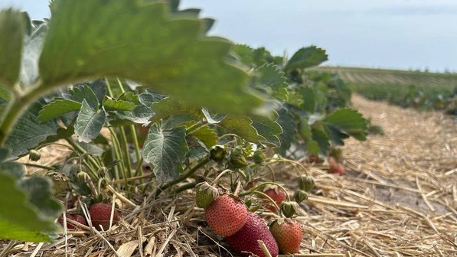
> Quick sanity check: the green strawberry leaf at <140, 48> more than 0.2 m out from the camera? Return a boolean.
True
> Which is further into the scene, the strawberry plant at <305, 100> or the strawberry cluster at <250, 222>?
The strawberry plant
